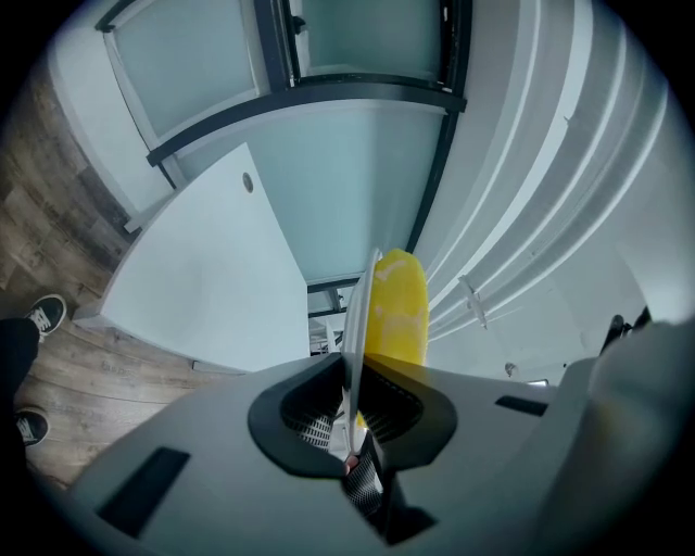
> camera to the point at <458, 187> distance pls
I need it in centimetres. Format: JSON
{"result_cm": 72.6}
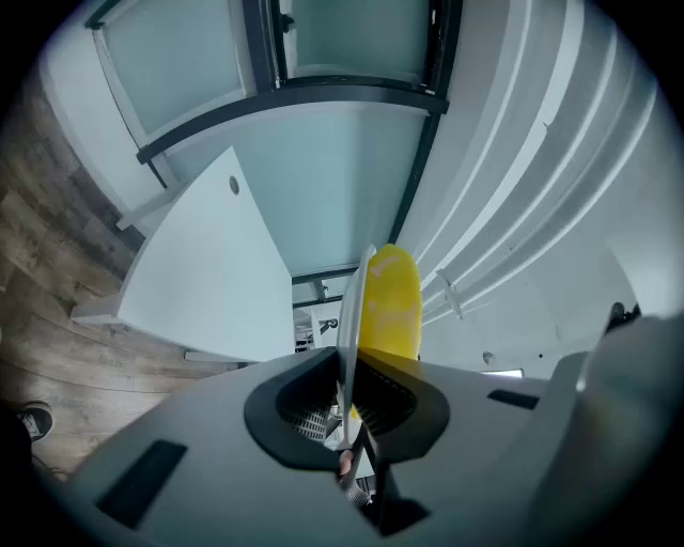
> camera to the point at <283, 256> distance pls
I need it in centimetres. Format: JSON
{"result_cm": 146.1}
